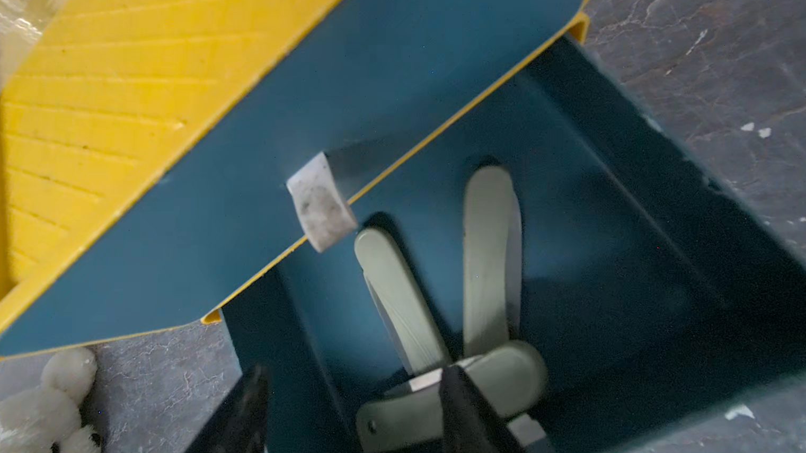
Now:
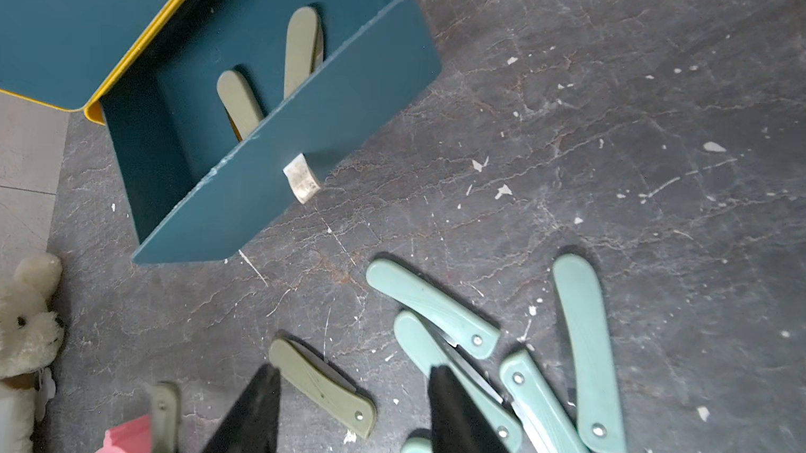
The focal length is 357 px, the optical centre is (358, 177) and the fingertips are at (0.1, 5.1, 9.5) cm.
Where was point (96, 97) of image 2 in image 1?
[218, 306]
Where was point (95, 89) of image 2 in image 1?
[218, 302]
